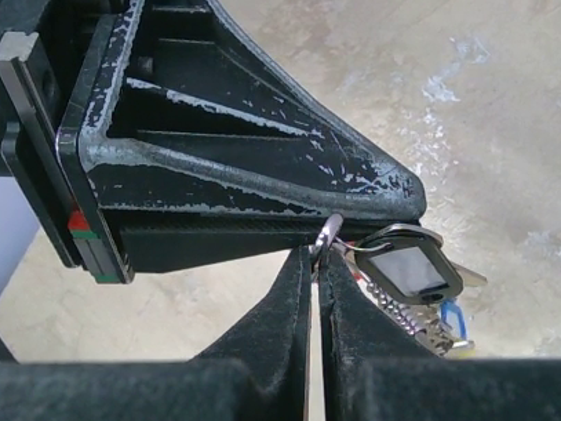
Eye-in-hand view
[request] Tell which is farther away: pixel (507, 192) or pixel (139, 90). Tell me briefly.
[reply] Pixel (507, 192) is the more distant one.
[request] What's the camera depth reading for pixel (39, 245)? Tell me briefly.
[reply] 61.2 cm.
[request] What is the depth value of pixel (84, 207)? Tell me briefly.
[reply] About 13.1 cm.
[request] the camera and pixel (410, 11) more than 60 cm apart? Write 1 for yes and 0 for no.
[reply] 0
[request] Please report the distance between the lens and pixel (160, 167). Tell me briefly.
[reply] That's 12.0 cm.
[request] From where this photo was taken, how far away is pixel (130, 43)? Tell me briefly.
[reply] The camera is 13.5 cm from pixel (130, 43).
